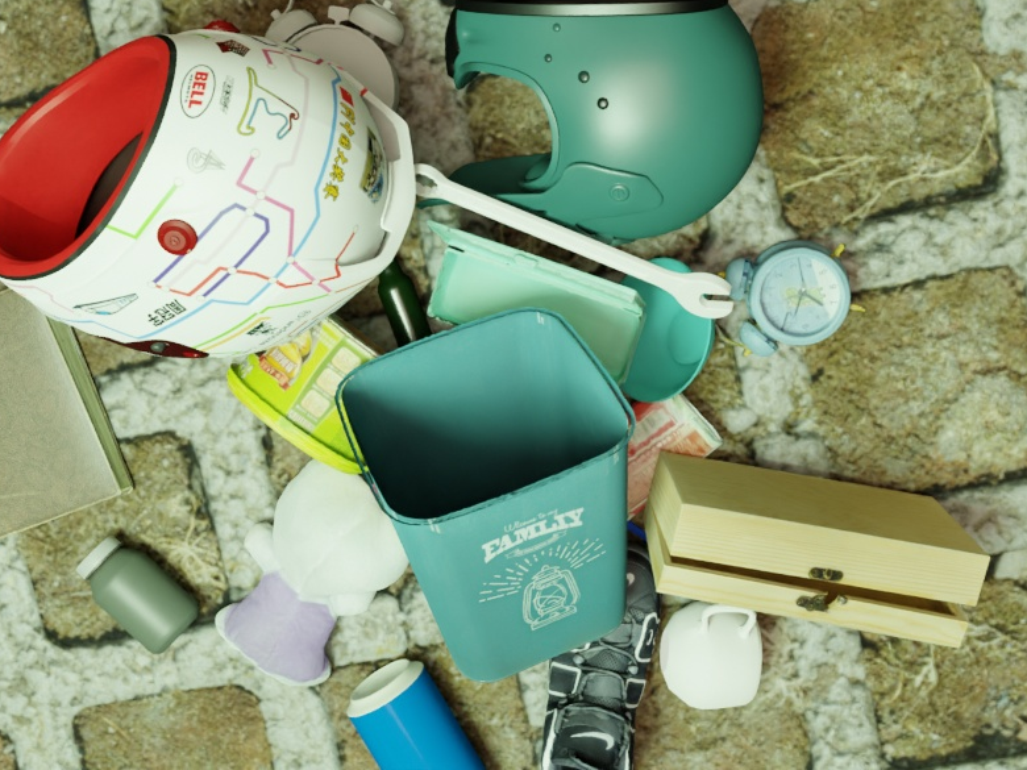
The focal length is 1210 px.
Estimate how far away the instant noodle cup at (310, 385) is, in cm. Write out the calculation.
Opposite edges: (230, 366), (360, 472)
True size ≈ 14.2 cm
Size in pixels = √((360 − 230)² + (472 − 366)²) = 168 px
Distance from the camera = focal length × true size ÷ size in pixels = 1210 × 14.2 ÷ 168 = 102.3 cm
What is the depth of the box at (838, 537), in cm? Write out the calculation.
Opposite edges: (644, 515), (985, 579)
True size ≈ 28.4 cm
Size in pixels = √((985 − 644)² + (579 − 515)²) = 347 px
Distance from the camera = focal length × true size ÷ size in pixels = 1210 × 28.4 ÷ 347 = 99.0 cm
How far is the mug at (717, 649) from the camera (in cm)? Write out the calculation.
Opposite edges: (703, 602), (703, 709)
True size ≈ 9.2 cm
Size in pixels = 709 − 602 = 107 px
Distance from the camera = focal length × true size ÷ size in pixels = 1210 × 9.2 ÷ 107 = 104.0 cm
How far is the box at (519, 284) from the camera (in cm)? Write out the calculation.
Opposite edges: (438, 270), (638, 339)
True size ≈ 17.5 cm
Size in pixels = √((638 − 438)² + (339 − 270)²) = 212 px
Distance from the camera = focal length × true size ÷ size in pixels = 1210 × 17.5 ÷ 212 = 99.9 cm
